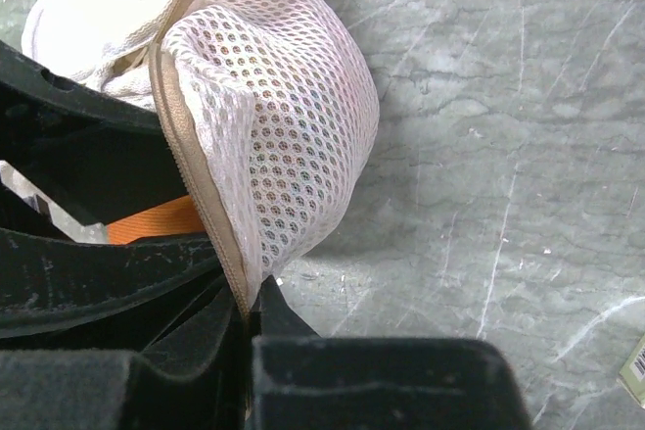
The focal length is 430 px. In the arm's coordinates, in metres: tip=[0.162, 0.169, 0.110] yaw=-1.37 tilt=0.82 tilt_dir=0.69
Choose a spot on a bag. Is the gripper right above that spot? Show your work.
Bag: pixel (244, 66)
Where the gripper would land: (254, 281)
Error right in the image ~ 0.001 m
Error up in the image ~ 0.071 m
Image right, in the arm's axes = (cos(yaw), sin(yaw)) = (cos(-1.37), sin(-1.37)) = (0.199, -0.980)
Image up, in the arm's axes = (-sin(yaw), cos(yaw)) = (0.980, 0.199)
Move = error right * image right + error up * image up = 0.001 * (0.199, -0.980) + 0.071 * (0.980, 0.199) = (0.070, 0.013) m
New position = tip + move = (0.162, 0.169) + (0.070, 0.013) = (0.232, 0.182) m
Length of the move = sqrt(0.070**2 + 0.013**2) = 0.071 m
Lined up (within 0.02 m)? 0.071 >= 0.02, so no
